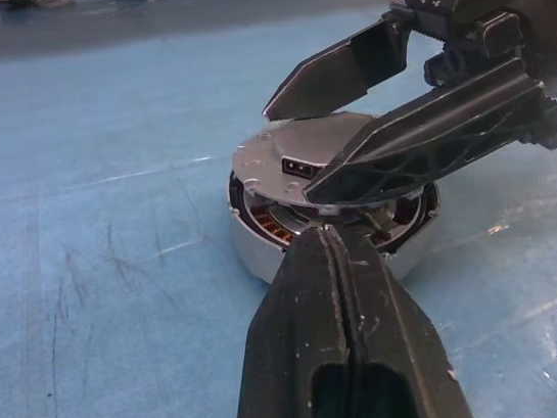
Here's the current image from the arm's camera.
Measured from the camera, the spot at (165, 156) is 25.9 centimeters away.
Measured from the camera, the spot at (36, 195) is 23.0 centimeters away.
Measured from the camera, the spot at (379, 309) is 6.7 centimeters away.
Measured from the camera, the spot at (372, 355) is 6.0 centimeters away.
